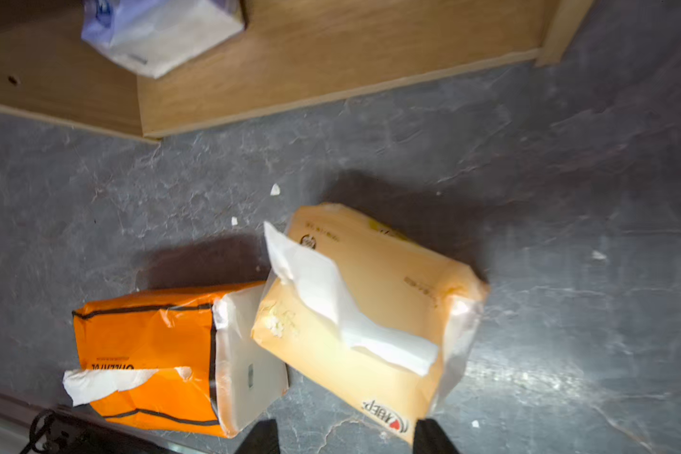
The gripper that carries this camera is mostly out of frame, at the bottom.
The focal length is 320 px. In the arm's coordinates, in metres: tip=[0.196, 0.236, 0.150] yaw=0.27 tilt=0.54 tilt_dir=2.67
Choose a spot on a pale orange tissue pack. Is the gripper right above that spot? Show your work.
Pale orange tissue pack: at (398, 309)
Going straight down, the gripper lands at: (423, 314)
Offset right in the image ≈ -0.004 m
Offset up in the image ≈ 0.017 m
Image right, in the arm's axes = (cos(yaw), sin(yaw)) = (cos(0.27), sin(0.27)) = (0.964, 0.267)
Image up, in the arm's axes = (-sin(yaw), cos(yaw)) = (-0.267, 0.964)
Move = offset right * image right + offset up * image up = -0.004 * (0.964, 0.267) + 0.017 * (-0.267, 0.964) = (-0.008, 0.015) m
Goal = tip + move = (0.196, 0.236) + (-0.008, 0.015) = (0.188, 0.251) m
Length of the move = sqrt((-0.008)^2 + 0.015^2) = 0.017 m
Lined up (within 0.02 m)? 0.017 < 0.02, so yes
